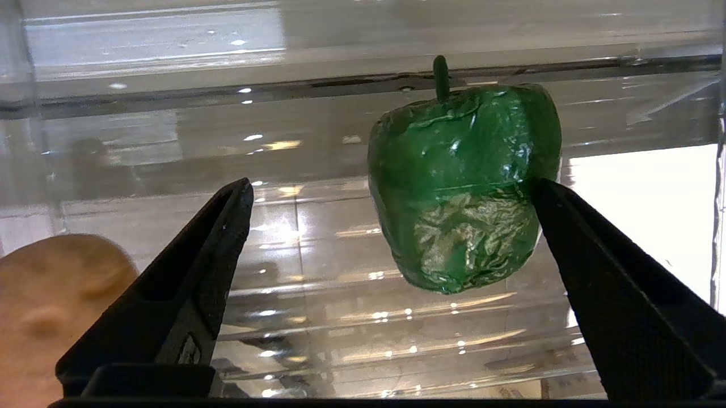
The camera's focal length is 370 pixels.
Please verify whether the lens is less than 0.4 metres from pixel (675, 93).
Yes
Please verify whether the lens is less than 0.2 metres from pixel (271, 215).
No
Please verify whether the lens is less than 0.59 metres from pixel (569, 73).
Yes
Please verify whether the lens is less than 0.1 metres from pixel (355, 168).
No
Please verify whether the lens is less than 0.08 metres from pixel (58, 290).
No
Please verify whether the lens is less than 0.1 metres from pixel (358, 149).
No
